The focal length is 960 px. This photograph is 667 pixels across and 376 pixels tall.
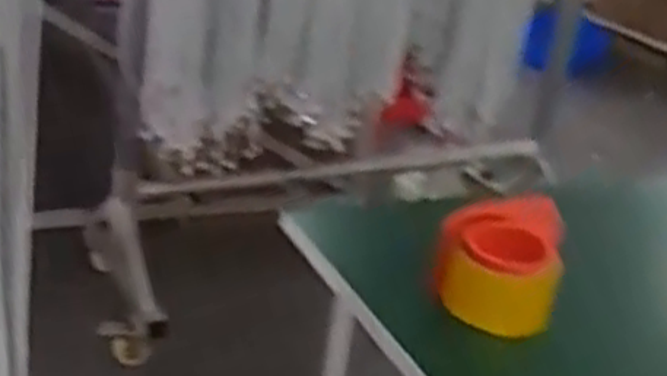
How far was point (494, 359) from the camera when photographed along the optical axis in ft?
4.16

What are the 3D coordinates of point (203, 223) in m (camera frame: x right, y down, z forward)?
(-0.324, 0.089, 2.393)

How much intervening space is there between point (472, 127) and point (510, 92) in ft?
0.44

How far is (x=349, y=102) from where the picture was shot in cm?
225.8

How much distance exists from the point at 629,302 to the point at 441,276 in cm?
43.7

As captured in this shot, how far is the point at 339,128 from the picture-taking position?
2290 mm

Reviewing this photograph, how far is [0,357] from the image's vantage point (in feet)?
1.82

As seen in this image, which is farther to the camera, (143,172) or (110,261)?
(110,261)

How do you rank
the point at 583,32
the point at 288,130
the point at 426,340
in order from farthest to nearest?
the point at 583,32, the point at 288,130, the point at 426,340

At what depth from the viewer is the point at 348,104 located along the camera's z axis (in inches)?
89.00

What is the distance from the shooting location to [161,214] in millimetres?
2380

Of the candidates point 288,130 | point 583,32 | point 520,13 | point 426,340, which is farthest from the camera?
point 583,32

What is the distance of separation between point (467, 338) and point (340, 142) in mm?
1070

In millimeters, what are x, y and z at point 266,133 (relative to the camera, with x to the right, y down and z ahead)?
(-145, -118, 2068)

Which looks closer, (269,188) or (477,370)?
(477,370)

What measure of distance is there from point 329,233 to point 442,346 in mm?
221

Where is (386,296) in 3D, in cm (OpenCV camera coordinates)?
(6.5, 13.6, 120.9)

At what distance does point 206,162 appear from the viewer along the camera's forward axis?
200.4cm

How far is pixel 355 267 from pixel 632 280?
363 millimetres

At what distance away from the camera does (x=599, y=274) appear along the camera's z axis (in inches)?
49.51

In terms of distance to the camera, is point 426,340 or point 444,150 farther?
point 444,150

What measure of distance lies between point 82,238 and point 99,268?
8.6cm

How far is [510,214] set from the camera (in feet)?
3.03
